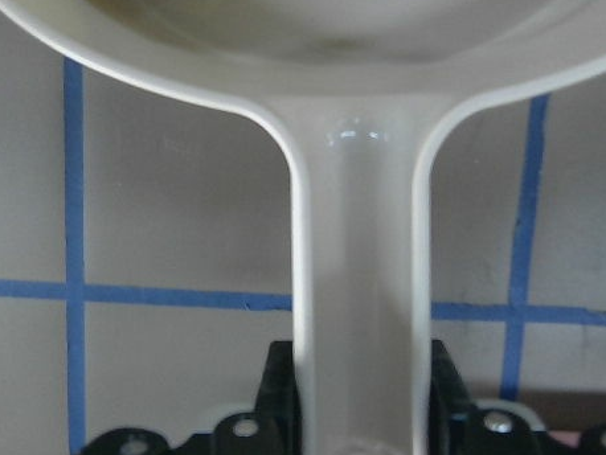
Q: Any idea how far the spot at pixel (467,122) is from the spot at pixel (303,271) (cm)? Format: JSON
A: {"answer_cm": 20.5}
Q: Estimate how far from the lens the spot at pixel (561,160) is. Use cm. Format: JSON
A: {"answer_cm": 31.7}
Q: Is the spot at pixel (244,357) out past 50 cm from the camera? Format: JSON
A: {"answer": false}
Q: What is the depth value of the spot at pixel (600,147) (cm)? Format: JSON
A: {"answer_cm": 31.6}
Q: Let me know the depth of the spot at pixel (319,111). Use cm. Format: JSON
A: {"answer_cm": 14.1}
